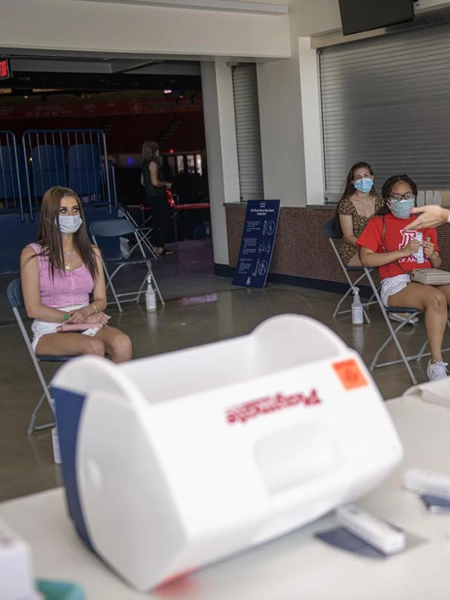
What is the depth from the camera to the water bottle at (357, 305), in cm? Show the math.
Edges: (355, 286), (358, 325)
Actual span across the view ≈ 29.7 cm
Span in pixels = √((358 - 355)² + (325 - 286)²) = 39 px
Focal length ≈ 860 px
Distance from the camera = focal length × actual span / span in pixels = 860 × 29.7 / 39 = 654.9 cm
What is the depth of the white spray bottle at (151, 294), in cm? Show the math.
Edges: (149, 275), (151, 312)
Actual span across the view ≈ 32.0 cm
Span in pixels = √((151 - 149)² + (312 - 275)²) = 37 px
Distance from the camera = focal length × actual span / span in pixels = 860 × 32.0 / 37 = 743.8 cm
